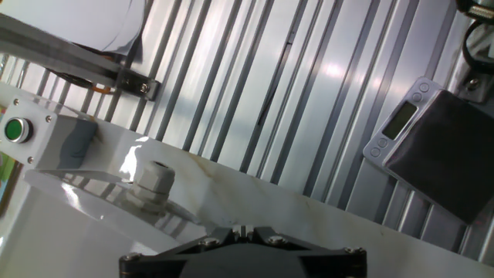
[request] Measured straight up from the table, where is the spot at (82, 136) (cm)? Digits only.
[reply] 2.3
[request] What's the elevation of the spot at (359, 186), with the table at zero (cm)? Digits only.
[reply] 0.0
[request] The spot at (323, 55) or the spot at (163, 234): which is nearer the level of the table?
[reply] spot at (323, 55)
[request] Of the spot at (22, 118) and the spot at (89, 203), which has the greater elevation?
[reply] spot at (89, 203)
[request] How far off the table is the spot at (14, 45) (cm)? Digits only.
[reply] 17.4
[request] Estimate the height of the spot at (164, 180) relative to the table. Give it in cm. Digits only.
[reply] 16.4
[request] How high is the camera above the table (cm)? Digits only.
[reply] 40.9
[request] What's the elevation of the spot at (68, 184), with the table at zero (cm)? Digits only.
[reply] 18.8
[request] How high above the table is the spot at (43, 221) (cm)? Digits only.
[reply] 16.8
